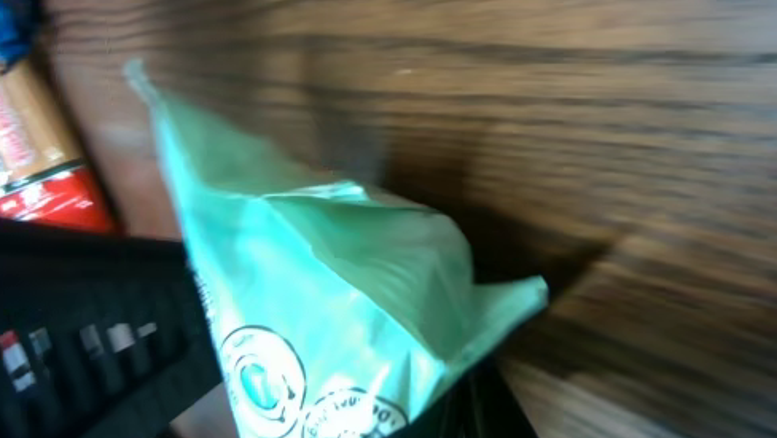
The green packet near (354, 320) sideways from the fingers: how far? 0.5 inches left
